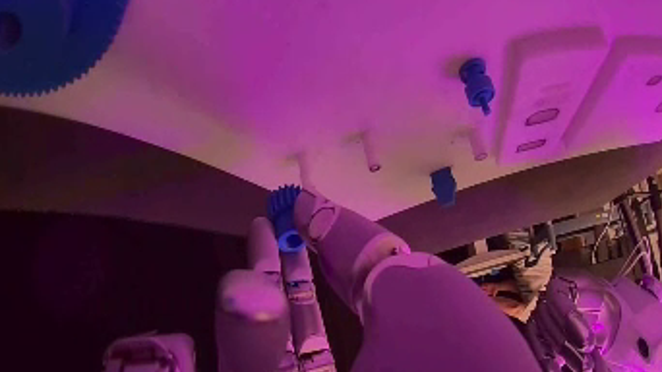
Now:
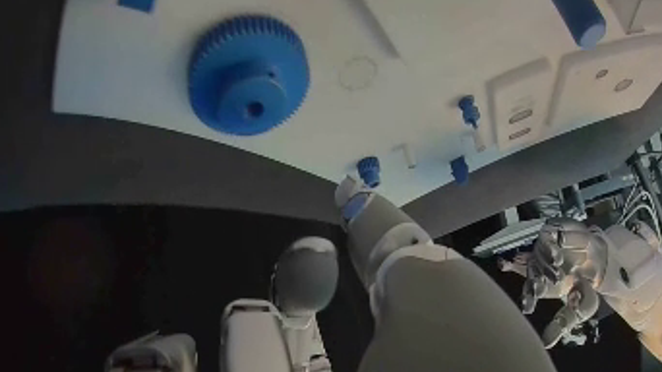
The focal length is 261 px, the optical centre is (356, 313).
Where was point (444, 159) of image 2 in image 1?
[423, 169]
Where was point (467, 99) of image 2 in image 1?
[475, 65]
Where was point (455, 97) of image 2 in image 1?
[457, 58]
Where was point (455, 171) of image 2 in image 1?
[437, 187]
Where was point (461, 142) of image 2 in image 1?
[452, 145]
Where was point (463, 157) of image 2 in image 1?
[450, 169]
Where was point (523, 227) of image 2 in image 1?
[492, 257]
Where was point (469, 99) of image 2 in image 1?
[478, 65]
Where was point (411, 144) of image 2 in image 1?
[376, 134]
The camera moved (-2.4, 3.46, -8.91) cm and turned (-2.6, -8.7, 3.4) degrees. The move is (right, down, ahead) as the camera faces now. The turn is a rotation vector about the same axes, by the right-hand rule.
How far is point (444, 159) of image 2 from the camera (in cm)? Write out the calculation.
Match in image 1: (423, 169)
Lens distortion: too large to triangulate
Depth ≈ 27.0 cm
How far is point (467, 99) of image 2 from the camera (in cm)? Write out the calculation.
Match in image 1: (475, 65)
Lens distortion: too large to triangulate
Depth ≈ 17.0 cm
